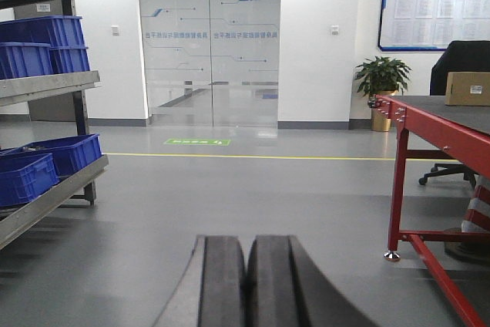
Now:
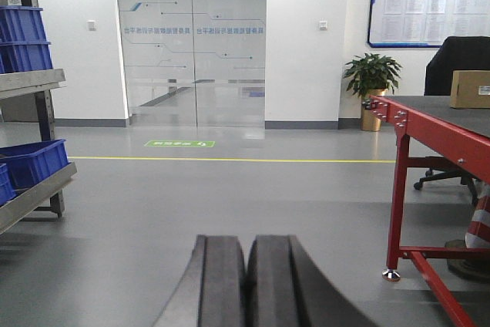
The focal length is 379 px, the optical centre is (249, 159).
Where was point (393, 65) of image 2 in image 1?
[402, 68]
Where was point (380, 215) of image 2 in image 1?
[385, 206]
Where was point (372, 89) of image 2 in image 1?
[382, 90]
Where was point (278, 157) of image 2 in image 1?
[290, 155]
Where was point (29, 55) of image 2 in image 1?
[71, 58]
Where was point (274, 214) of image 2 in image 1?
[286, 205]
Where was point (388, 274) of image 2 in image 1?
[389, 255]
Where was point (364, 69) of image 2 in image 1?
[375, 72]
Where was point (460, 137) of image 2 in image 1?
[446, 128]
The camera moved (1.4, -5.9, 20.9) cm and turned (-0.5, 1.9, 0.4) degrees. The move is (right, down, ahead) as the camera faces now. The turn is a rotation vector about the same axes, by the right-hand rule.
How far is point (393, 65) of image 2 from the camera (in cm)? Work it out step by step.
In image 1: (402, 68)
Lens distortion: small
With the camera's turn undone = (402, 68) rotated by (0.5, -1.9, -0.4) degrees = (387, 65)
Shift in x = 387 - 393 = -6 px, too small to triangulate
Depth by eye ≈ 458.6 cm
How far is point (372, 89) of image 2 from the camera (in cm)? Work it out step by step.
In image 1: (382, 90)
Lens distortion: small
With the camera's turn undone = (382, 90) rotated by (0.5, -1.9, -0.4) degrees = (368, 86)
Shift in x = 368 - 372 = -4 px, too small to triangulate
Depth by eye ≈ 452.3 cm
